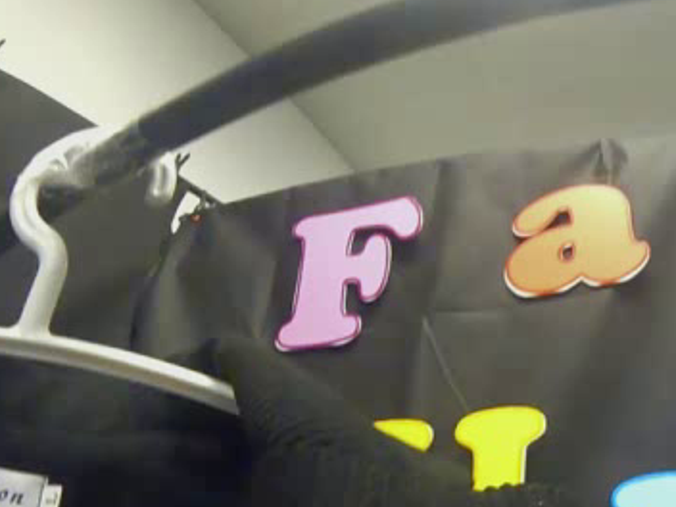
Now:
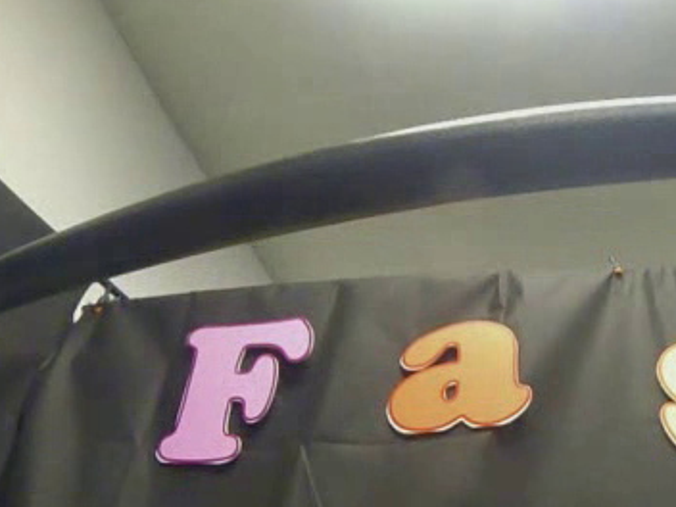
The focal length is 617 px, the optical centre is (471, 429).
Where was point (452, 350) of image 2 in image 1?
[564, 214]
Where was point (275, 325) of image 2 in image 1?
[382, 207]
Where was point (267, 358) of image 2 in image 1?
[378, 238]
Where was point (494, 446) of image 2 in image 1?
[616, 302]
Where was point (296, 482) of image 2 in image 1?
[421, 353]
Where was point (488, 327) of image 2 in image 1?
[597, 190]
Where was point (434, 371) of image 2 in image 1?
[549, 235]
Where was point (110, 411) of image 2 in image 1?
[223, 310]
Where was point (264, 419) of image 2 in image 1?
[380, 297]
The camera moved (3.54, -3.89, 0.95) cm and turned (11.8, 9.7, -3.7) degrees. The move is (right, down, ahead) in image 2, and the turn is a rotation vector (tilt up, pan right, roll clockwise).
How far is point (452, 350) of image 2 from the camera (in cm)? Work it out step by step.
Same point in image 1: (564, 214)
Lens distortion: too large to triangulate
Estimated depth: about 99.6 cm
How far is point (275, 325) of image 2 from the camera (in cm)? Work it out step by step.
Same point in image 1: (382, 207)
Lens distortion: too large to triangulate
Estimated depth: about 107.2 cm
